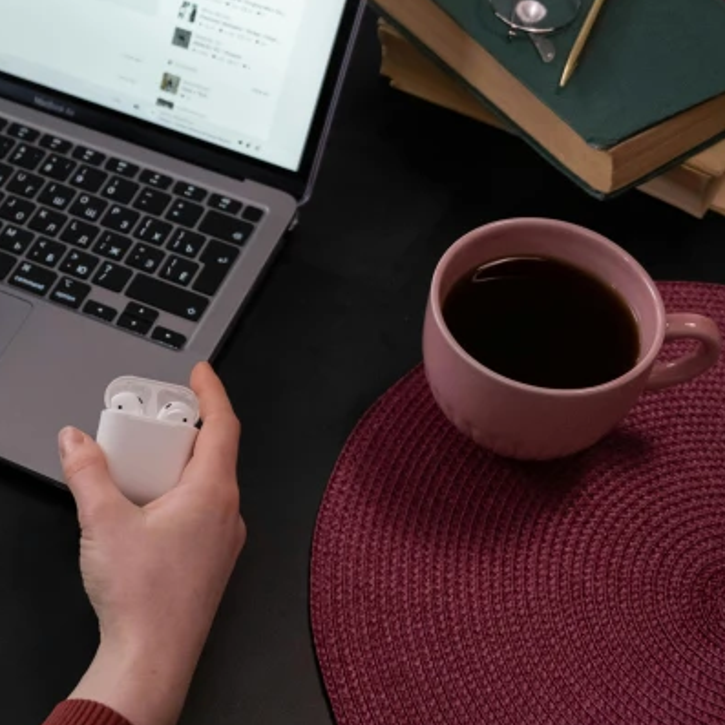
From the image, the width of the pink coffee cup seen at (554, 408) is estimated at 136mm.
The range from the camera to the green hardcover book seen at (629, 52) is 984mm.
